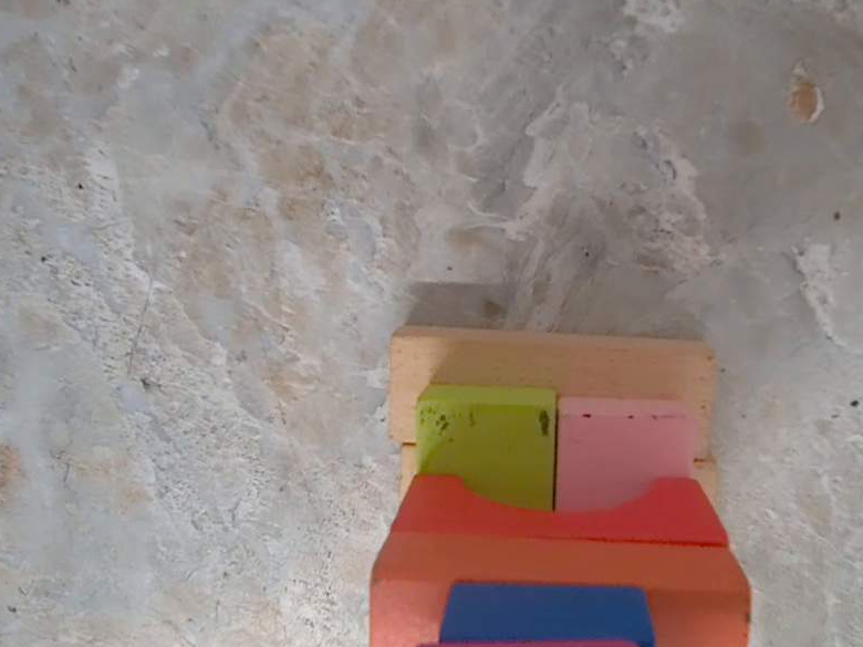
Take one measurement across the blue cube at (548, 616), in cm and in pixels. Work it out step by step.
Real span ~ 3.1 cm
Edges: (450, 593), (655, 641)
Span in pixels = sqrt((655 - 450)**2 + (641 - 593)**2) = 211 px
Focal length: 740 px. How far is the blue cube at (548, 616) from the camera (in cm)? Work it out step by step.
Depth = focal length * real span / span in pixels = 740 * 3.1 / 211 = 10.9 cm
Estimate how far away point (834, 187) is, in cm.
17.8
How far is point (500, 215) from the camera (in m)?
0.181
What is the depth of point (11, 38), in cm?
17.7
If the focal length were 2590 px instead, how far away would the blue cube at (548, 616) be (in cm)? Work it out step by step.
Depth = focal length * real span / span in pixels = 2590 * 3.1 / 211 = 38.1 cm
